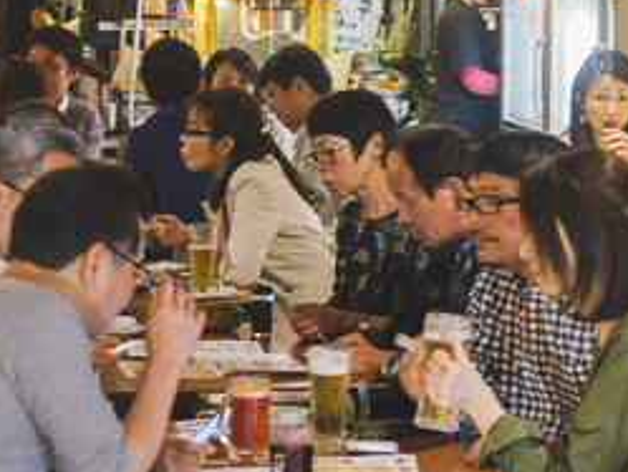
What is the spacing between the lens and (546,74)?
32.5ft

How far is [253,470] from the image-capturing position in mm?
3440

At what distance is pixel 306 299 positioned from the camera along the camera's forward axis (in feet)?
18.1

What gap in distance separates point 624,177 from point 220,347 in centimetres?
167

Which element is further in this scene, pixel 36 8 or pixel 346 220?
pixel 36 8

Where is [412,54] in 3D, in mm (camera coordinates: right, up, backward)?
(720, 1335, -12193)

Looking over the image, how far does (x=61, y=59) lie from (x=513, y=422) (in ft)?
17.0

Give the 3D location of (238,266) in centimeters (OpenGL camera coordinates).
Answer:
(-25, -10, -539)

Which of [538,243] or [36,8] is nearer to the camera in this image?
[538,243]

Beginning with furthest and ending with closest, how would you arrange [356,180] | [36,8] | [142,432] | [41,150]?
[36,8] → [356,180] → [41,150] → [142,432]

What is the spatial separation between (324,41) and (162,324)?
7.19m

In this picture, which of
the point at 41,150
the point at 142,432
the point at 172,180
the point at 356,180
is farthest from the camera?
the point at 172,180

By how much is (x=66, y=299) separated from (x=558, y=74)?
23.7ft

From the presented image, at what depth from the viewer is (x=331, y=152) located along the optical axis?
200 inches

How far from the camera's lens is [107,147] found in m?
9.77

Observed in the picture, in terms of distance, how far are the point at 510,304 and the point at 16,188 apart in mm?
1210

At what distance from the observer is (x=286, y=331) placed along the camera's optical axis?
4904 millimetres

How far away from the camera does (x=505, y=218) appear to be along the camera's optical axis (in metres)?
3.95

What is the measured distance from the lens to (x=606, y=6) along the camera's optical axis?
898 centimetres

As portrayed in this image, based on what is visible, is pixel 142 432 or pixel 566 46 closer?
pixel 142 432

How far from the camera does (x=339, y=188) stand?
5.08 m

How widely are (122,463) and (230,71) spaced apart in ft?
16.5

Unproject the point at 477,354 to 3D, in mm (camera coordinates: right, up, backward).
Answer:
(393, -285, -4079)
